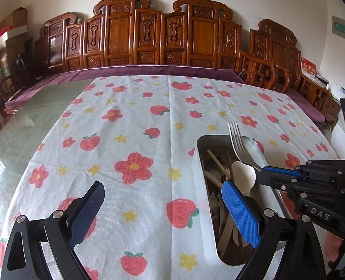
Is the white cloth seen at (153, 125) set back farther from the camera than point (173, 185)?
yes
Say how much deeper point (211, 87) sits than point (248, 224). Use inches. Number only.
19.4
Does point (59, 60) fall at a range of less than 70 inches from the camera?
yes
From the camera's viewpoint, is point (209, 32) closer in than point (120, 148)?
no
